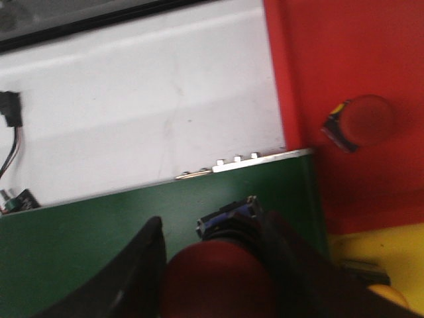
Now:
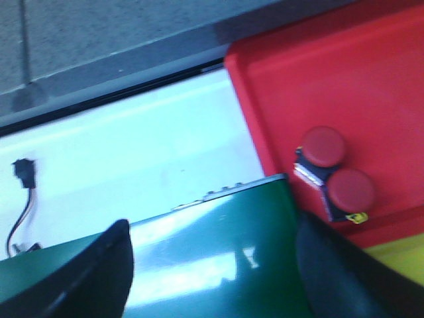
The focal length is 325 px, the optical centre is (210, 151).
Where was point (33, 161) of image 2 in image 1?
[18, 94]
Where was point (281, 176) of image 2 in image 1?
[307, 152]
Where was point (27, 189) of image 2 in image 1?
[12, 128]
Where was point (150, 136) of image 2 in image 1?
[153, 75]
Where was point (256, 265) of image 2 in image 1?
hidden
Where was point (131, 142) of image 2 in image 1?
[131, 80]
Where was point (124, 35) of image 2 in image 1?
out of view
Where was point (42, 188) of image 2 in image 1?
[30, 127]
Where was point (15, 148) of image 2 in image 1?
out of view
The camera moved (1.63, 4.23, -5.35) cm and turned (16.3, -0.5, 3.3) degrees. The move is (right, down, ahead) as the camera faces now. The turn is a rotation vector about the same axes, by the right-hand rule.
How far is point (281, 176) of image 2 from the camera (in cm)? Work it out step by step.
Match in image 1: (307, 152)
Lens distortion: small
Corrected for the turn = (307, 152) rotated by (-16.3, 0.5, -3.3) degrees = (317, 241)
Shift in y = 241 - 176 = 65 px
Pixels from centre = 241 - 151 = 90 px
Depth = (focal length × move down - pixels from centre × move ahead) / shift = (325 × 4.23 - 90 × (-5.35)) / 65 = (1374.75 - (-481.5)) / 65 = 1856.25 / 65 = 28.6 cm
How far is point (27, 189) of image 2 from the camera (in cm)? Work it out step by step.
Match in image 1: (12, 128)
Lens distortion: small
Corrected for the turn = (12, 128) rotated by (-16.3, 0.5, -3.3) degrees = (13, 233)
Shift in y = 233 - 189 = 44 px
Pixels from centre = 233 - 151 = 82 px
Depth = (focal length × move down - pixels from centre × move ahead) / shift = (325 × 4.23 - 82 × (-5.35)) / 44 = (1374.75 - (-438.7)) / 44 = 1813.45 / 44 = 41.2 cm
